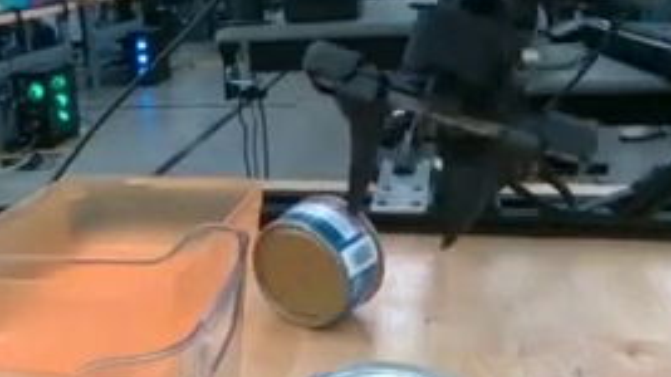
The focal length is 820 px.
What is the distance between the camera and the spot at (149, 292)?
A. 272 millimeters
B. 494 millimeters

B

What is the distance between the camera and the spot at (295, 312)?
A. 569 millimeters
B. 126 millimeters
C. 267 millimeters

A

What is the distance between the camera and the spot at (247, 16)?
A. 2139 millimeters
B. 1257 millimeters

B

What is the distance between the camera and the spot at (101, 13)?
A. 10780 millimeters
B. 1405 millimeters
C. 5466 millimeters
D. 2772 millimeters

C

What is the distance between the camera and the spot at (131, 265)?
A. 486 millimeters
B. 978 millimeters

A

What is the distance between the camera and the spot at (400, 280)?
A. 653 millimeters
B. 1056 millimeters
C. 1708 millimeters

A

